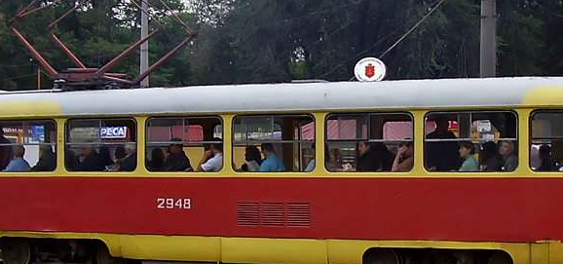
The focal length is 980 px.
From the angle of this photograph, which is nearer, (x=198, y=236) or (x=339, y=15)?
(x=198, y=236)

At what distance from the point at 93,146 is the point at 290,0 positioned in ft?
80.3

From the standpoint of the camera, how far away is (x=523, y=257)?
1174 cm

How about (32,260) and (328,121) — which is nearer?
(328,121)

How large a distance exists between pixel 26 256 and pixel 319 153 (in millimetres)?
5066

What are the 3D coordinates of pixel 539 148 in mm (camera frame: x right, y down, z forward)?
(3118, 201, 11698)

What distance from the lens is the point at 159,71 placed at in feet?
158

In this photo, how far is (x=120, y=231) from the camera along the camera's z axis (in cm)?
1370

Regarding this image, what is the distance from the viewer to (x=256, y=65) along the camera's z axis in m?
37.7

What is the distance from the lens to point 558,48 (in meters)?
40.3

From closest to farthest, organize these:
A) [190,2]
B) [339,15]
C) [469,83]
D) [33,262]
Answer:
[469,83] → [33,262] → [339,15] → [190,2]

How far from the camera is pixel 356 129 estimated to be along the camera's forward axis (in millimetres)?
12416

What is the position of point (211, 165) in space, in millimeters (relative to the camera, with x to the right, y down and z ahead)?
(-938, 447, 13234)

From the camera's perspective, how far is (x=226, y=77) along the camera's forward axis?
40.1 metres

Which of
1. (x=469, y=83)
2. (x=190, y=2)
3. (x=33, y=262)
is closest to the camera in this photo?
(x=469, y=83)

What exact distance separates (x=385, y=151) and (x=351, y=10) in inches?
993

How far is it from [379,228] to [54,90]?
5.63 meters

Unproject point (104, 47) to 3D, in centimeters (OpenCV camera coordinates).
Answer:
(-850, -408, 4739)

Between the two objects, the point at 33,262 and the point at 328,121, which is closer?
the point at 328,121

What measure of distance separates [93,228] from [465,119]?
5479 mm

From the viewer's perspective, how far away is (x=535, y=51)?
3843 centimetres

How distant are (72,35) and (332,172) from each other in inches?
1517

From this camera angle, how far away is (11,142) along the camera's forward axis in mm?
14592
